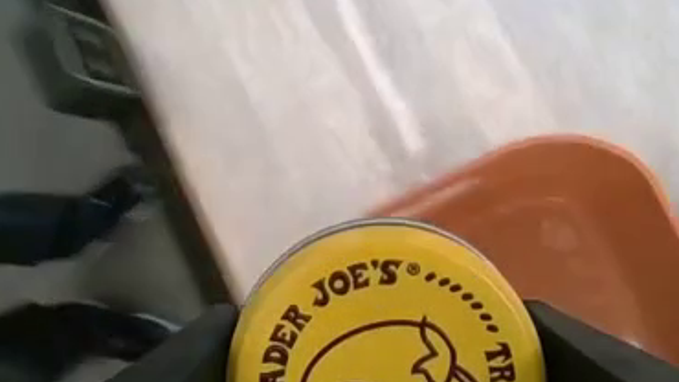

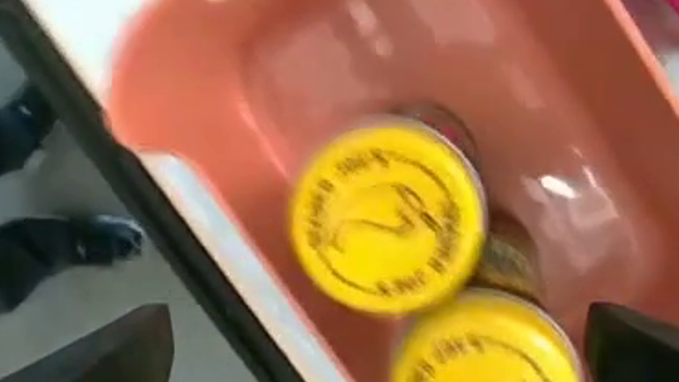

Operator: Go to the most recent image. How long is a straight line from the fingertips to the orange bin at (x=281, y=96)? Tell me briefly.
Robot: My estimate: 0.172 m.
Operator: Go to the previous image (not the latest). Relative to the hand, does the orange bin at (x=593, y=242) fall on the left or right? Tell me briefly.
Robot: Going by the photo, right.
